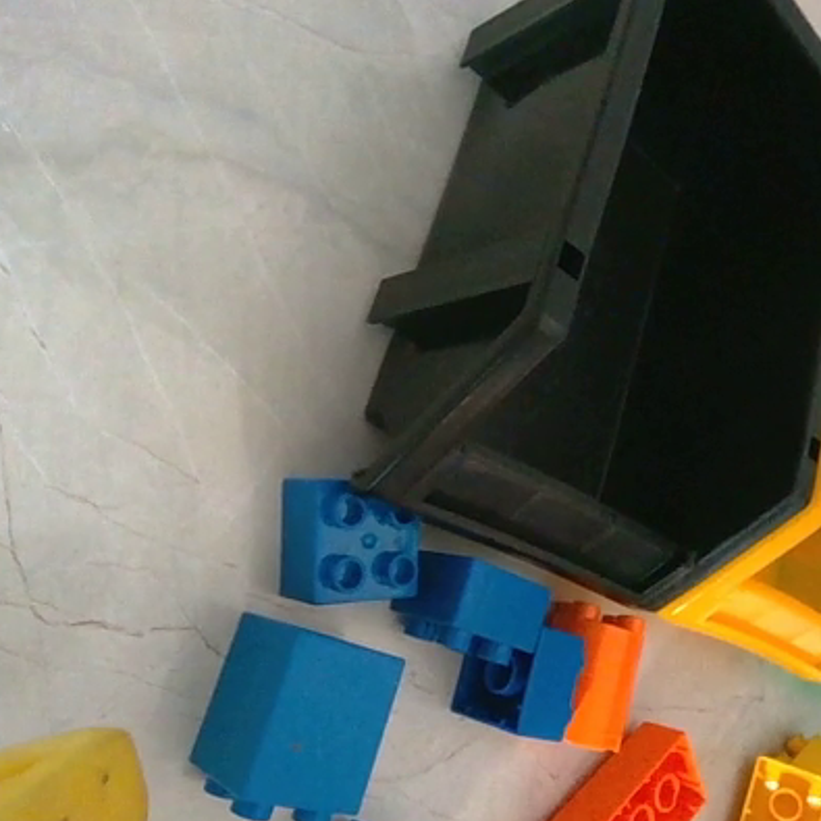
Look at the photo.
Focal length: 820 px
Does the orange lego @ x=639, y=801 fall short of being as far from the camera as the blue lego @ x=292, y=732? No.
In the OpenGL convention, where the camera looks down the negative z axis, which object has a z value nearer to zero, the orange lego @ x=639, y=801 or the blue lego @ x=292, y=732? The blue lego.
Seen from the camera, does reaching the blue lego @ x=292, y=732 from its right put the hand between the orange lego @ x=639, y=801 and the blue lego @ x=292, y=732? Yes.
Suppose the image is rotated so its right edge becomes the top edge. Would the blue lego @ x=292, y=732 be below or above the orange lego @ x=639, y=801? Below.
